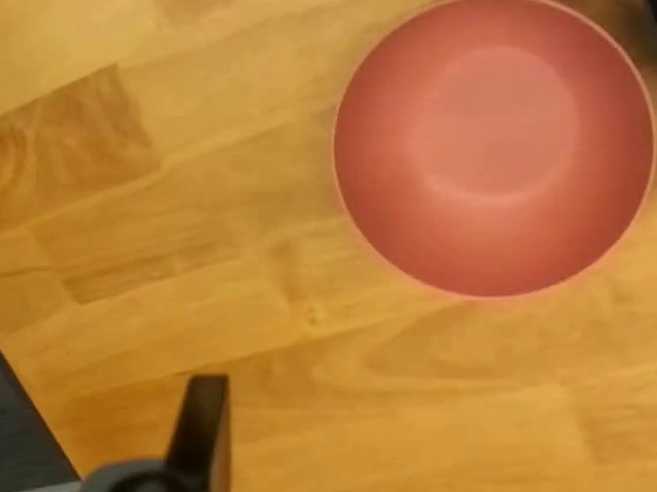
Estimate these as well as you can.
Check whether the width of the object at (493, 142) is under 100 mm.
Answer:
No
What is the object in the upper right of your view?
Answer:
A reddish-pink bowl
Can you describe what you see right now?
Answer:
I see an empty reddish-pink bowl on a wooden surface, with part of a dark gripper at the lower left.
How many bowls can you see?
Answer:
One
